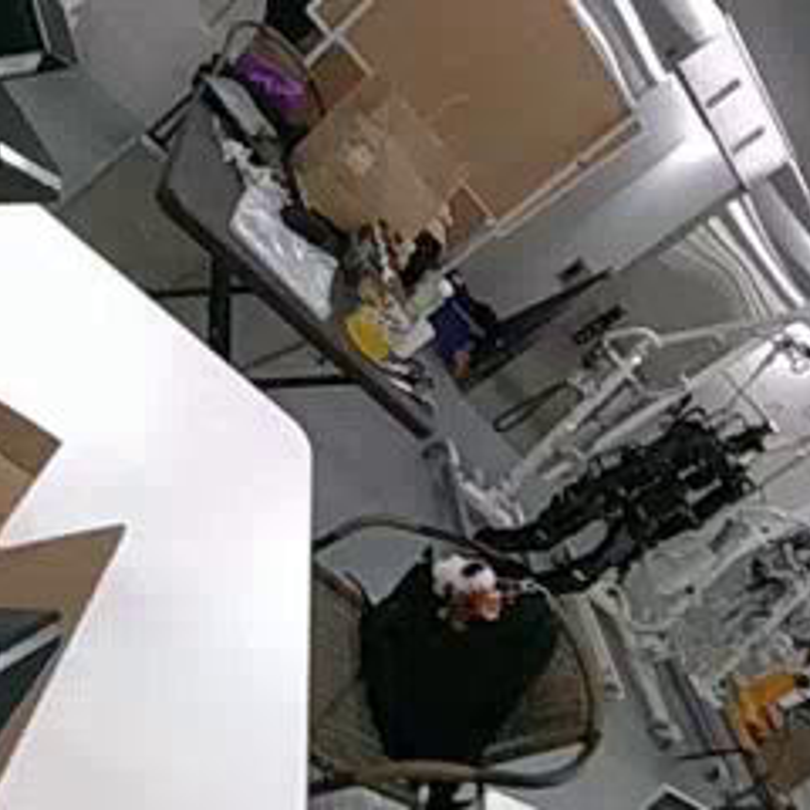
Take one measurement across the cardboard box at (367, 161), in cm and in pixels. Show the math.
Physical size ≈ 38.3 cm
Edges: (324, 118), (431, 225)
Size in pixels = √((431 - 324)² + (225 - 118)²) = 151 px
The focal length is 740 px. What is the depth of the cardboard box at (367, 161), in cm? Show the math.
Depth = focal length · physical size / size in pixels = 740 · 38.3 / 151 = 187.7 cm
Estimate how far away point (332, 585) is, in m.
1.550
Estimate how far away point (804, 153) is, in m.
4.761
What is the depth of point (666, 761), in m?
3.879
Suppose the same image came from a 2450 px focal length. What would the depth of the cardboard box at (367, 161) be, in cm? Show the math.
Depth = focal length · physical size / size in pixels = 2450 · 38.3 / 151 = 621.4 cm
